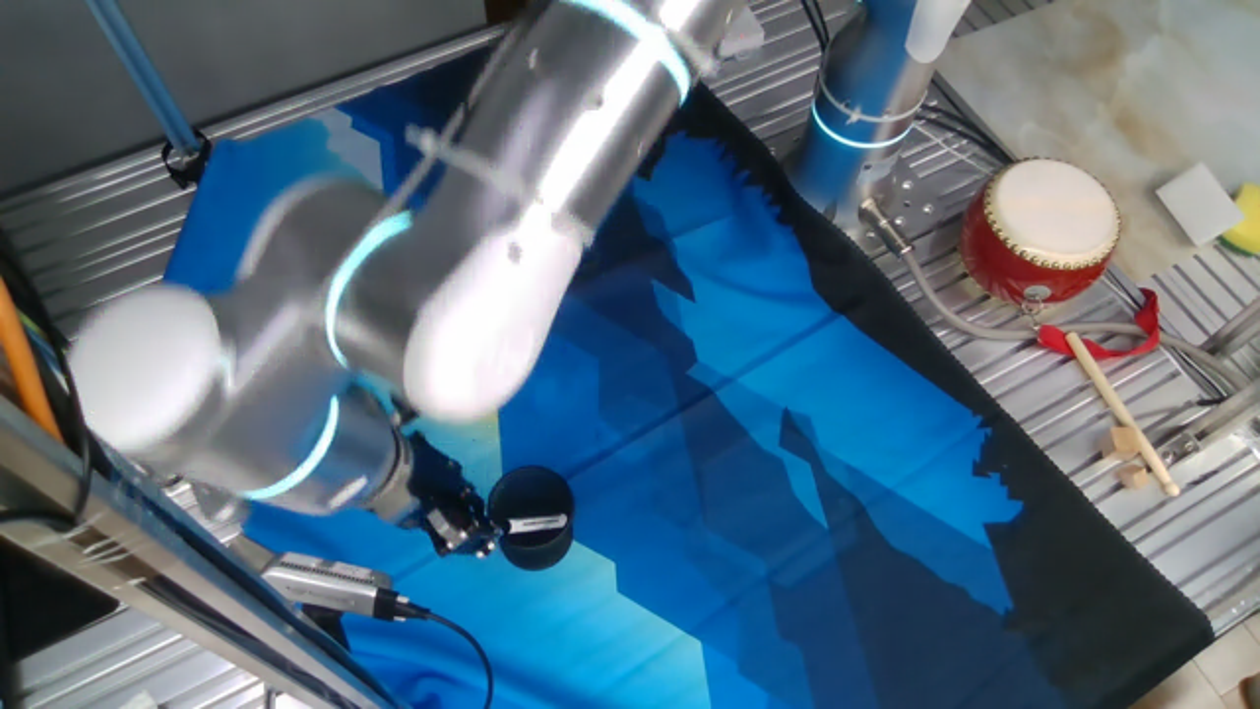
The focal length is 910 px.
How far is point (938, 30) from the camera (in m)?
0.922
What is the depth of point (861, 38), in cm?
97.4
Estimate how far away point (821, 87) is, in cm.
107.1
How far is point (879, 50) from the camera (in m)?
0.965
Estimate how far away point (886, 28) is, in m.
0.938
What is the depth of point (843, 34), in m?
1.014
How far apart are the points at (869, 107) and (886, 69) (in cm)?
5.6
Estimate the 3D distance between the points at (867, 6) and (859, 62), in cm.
6.7
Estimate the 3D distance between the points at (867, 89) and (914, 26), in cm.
10.5
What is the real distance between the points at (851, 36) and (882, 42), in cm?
4.7
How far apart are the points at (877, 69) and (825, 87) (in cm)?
8.5
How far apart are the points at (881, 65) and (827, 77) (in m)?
0.082
